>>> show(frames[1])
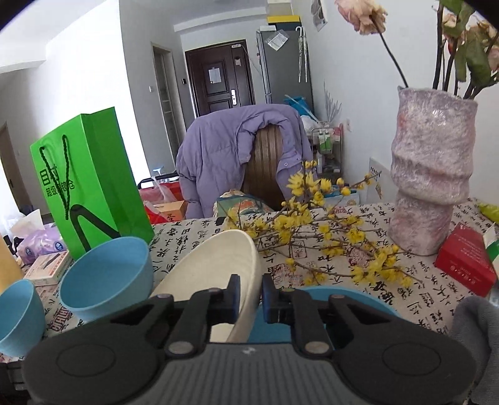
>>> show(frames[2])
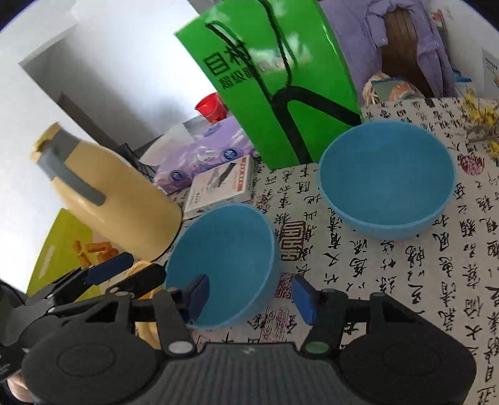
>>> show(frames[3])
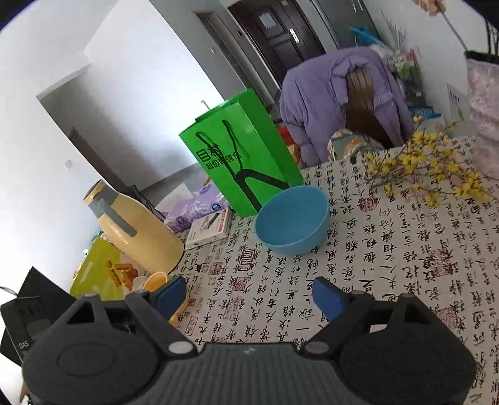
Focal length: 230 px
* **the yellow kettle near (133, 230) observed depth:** 51.3 centimetres
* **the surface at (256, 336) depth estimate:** 36.4 centimetres
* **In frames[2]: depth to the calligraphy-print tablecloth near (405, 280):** 19.1 centimetres
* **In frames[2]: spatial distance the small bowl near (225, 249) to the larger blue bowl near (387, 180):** 22.7 centimetres
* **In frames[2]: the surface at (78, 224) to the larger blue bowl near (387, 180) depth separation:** 15.2 centimetres
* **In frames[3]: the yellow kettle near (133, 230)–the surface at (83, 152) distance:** 428.8 centimetres
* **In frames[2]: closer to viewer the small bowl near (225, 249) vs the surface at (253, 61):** the surface at (253, 61)
